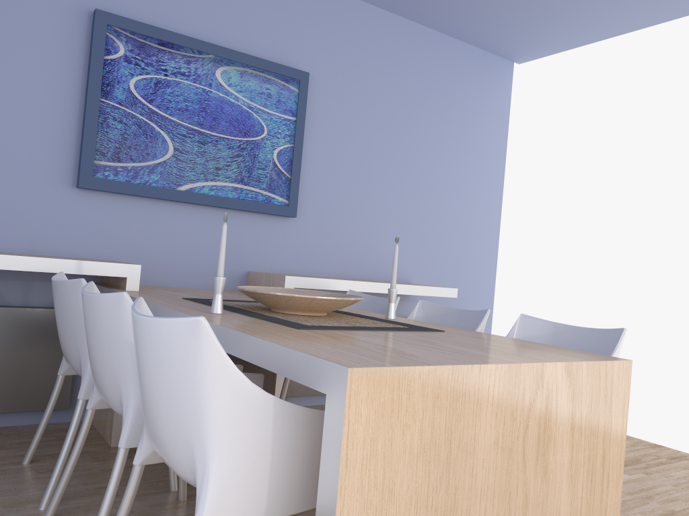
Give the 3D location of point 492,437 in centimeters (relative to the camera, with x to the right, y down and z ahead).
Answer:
(35, 42, 140)

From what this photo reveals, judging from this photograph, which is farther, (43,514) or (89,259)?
(89,259)

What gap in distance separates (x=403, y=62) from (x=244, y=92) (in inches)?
51.6

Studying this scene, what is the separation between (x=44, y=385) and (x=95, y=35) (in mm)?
1756

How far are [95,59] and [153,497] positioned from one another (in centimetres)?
211

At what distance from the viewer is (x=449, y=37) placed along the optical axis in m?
4.44

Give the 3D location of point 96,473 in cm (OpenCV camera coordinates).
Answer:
(-100, 87, 239)

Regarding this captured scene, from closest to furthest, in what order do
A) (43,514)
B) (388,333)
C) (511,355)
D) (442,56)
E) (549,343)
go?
(511,355), (388,333), (43,514), (549,343), (442,56)

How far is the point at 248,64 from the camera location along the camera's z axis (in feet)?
11.3

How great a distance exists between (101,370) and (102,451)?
113 cm

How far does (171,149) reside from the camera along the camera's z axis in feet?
10.6

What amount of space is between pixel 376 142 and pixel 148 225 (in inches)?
65.3

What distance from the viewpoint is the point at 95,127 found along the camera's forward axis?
300 centimetres

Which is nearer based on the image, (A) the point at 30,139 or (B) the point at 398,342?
(B) the point at 398,342

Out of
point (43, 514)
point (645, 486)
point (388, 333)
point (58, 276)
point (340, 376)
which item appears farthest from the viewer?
point (645, 486)

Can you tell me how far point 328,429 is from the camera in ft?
3.91

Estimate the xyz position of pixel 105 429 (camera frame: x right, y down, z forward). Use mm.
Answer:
(-1135, 816, 2832)

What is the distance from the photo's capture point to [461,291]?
181 inches

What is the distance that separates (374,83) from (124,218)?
1.91m

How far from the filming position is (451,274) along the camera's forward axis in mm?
4538

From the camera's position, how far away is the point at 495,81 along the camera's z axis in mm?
4732

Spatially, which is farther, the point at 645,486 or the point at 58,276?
the point at 645,486

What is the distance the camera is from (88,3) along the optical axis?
9.94 feet
